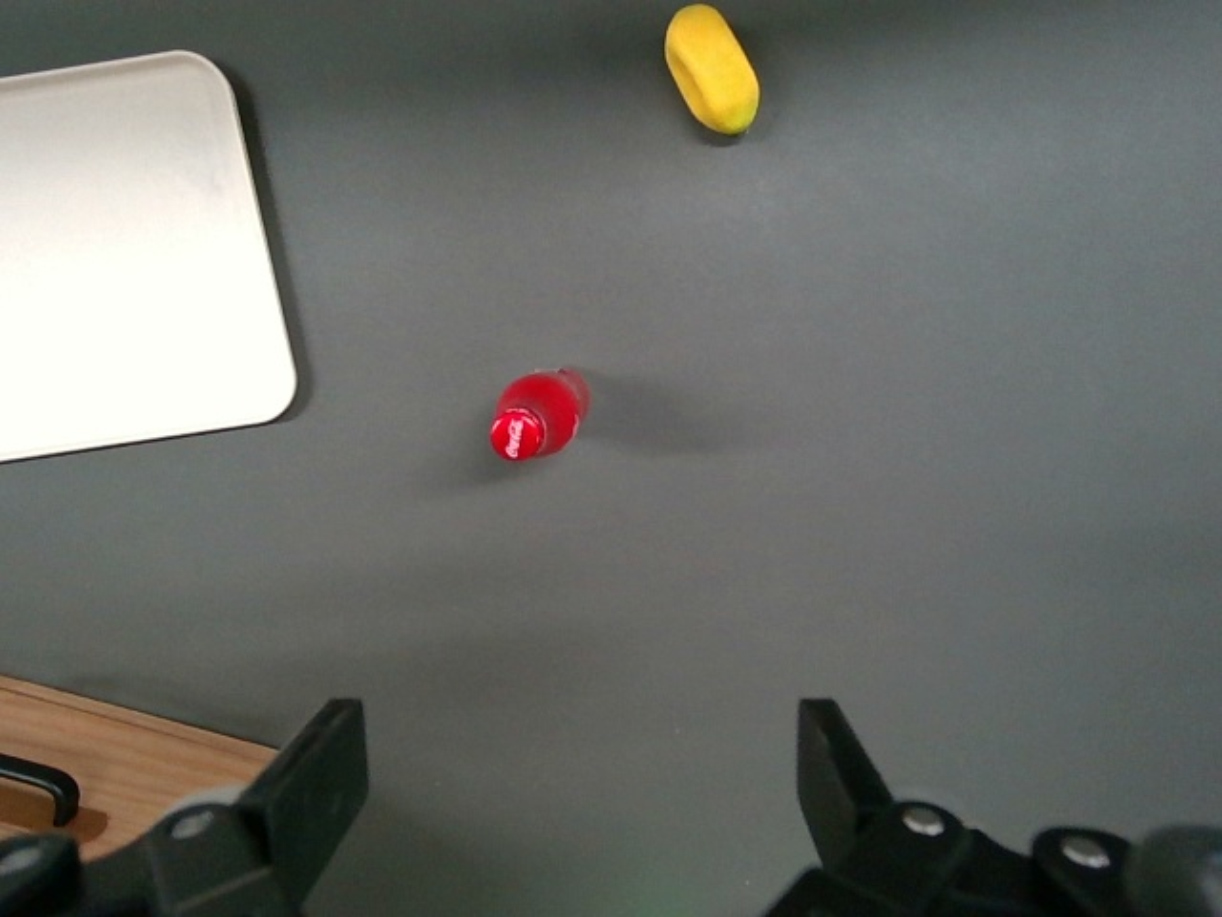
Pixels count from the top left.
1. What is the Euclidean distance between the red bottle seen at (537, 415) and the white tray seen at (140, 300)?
About 35.8 cm.
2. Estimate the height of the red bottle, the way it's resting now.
About 14.9 cm.
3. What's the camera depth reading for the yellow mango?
About 47.9 cm.
